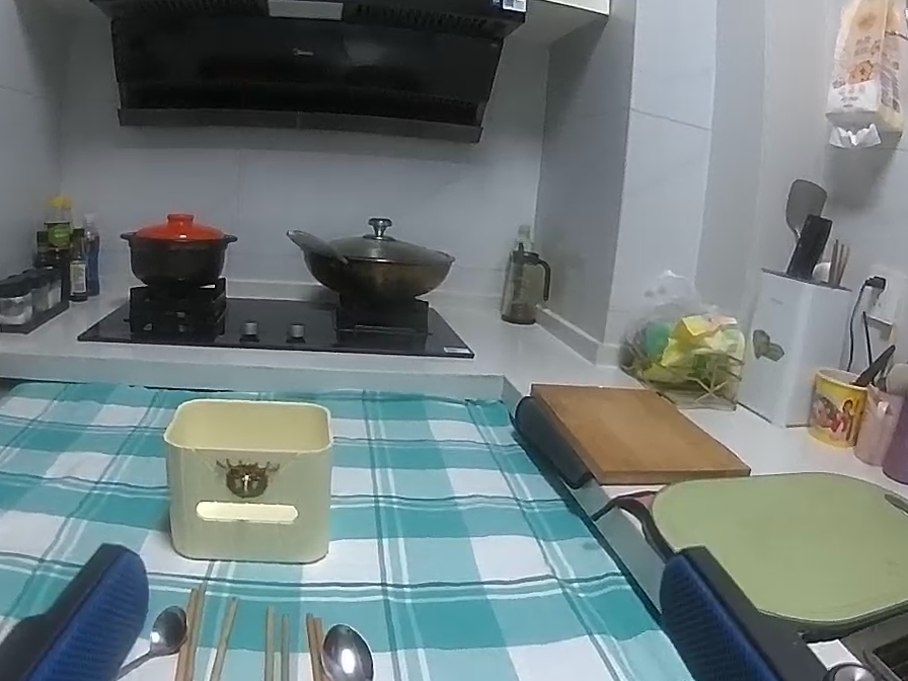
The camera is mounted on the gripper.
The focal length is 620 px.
- larger camera distance the wooden cutting board seen at 627,438 or the green board seen at 825,551: the wooden cutting board
- width of the cream utensil box seen at 250,469 in scene: 15 centimeters
- line length the wooden cutting board seen at 627,438 to the cream utensil box seen at 250,469: 49 centimeters
- the cream utensil box seen at 250,469 depth value: 56 centimeters
